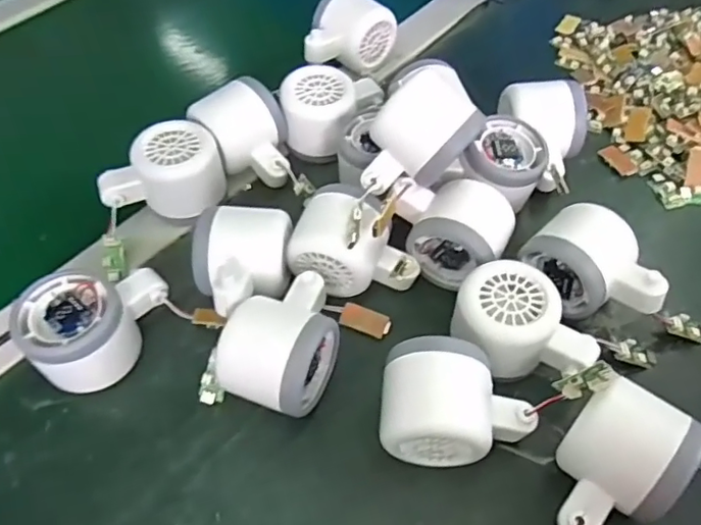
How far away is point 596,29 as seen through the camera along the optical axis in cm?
56.4

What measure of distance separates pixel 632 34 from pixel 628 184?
192mm

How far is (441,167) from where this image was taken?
1.217 ft

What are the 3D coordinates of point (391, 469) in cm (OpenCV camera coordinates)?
(2.3, 11.7, 33.0)

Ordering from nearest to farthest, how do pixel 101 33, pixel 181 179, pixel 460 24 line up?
pixel 181 179
pixel 460 24
pixel 101 33

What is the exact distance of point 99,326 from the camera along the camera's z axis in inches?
13.08

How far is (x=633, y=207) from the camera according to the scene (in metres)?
0.442

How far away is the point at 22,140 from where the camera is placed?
2.329ft

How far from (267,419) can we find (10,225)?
49.8 centimetres

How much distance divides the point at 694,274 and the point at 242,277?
30.7cm

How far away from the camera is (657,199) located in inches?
17.37

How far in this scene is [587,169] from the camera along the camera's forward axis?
0.466m

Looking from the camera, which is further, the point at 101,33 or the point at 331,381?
the point at 101,33

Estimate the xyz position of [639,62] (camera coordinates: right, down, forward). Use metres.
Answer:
(0.253, -0.175, 0.515)

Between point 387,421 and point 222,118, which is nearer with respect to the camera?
point 387,421

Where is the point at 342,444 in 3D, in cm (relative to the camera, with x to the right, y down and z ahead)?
(-0.5, 10.5, 33.6)

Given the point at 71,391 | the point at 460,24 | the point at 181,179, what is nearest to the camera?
the point at 71,391

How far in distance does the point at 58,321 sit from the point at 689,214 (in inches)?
16.89

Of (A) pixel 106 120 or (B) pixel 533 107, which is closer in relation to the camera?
(B) pixel 533 107

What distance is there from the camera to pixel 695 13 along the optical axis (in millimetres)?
563

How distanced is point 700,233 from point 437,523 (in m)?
0.280

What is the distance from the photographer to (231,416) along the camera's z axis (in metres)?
0.351

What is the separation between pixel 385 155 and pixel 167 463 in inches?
8.97
